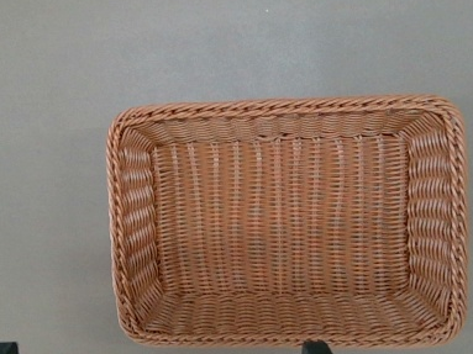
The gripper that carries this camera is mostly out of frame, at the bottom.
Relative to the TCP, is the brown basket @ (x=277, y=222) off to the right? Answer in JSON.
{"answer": true}

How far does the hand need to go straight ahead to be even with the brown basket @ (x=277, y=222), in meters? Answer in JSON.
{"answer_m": 0.353}

